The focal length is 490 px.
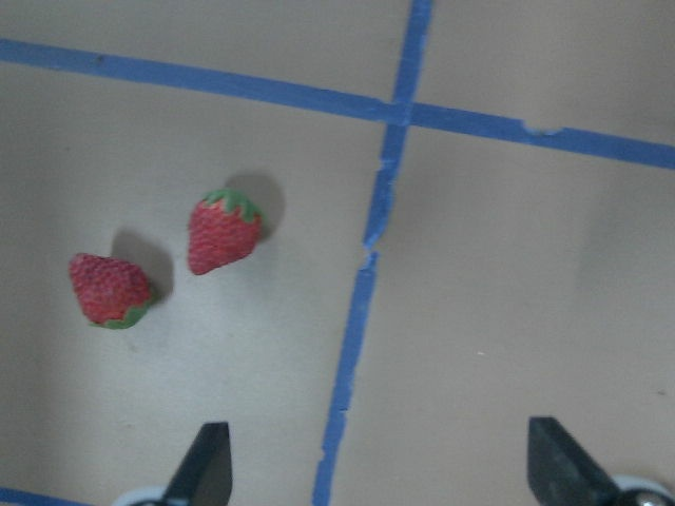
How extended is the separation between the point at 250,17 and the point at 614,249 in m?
0.192

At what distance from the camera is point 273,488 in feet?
0.848

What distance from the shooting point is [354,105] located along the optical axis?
0.216 m

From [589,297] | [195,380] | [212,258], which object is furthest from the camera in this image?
[195,380]

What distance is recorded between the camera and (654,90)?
0.680 feet

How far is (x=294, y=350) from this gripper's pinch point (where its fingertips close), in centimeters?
8.9

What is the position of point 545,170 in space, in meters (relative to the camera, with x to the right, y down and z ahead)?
(0.092, -0.037, 0.217)

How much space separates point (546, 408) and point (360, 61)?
18.6 cm

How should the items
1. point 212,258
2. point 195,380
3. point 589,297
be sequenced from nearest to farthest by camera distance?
point 212,258, point 589,297, point 195,380

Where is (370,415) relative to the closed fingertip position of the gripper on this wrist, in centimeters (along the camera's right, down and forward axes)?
(0.4, 2.3, 8.6)

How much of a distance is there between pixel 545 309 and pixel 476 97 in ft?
0.337

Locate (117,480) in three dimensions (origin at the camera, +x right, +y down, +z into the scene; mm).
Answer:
(-120, 122, 264)

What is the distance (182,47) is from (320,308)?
133 mm

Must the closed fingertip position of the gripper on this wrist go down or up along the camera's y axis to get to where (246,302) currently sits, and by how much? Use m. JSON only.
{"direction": "up", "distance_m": 0.035}

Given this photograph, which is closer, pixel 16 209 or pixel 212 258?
pixel 212 258

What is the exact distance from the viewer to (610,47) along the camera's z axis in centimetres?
20.5

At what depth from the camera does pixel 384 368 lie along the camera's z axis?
0.241 metres

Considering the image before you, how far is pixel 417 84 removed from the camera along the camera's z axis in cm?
21.3

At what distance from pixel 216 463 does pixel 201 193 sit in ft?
0.438

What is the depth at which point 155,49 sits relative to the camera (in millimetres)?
217

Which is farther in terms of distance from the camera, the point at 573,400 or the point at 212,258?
the point at 573,400

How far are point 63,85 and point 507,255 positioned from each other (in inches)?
8.57

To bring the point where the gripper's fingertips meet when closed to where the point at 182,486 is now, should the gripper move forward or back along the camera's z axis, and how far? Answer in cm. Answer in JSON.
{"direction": "back", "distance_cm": 4.9}

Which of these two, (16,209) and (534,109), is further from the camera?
(16,209)

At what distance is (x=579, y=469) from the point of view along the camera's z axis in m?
0.115

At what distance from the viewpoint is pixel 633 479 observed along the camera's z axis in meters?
0.245

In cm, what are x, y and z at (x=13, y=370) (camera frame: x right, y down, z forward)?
(-17.0, 6.1, 25.4)
